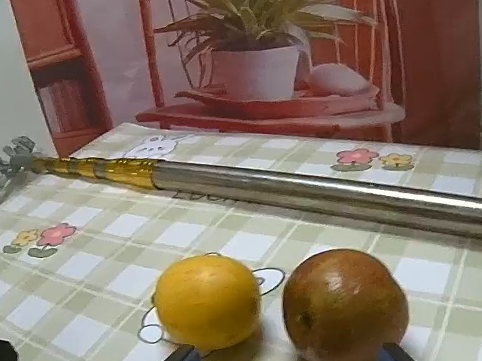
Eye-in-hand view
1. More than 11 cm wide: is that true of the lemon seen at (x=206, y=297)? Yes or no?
no
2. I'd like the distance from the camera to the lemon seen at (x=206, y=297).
approximately 25.6 cm
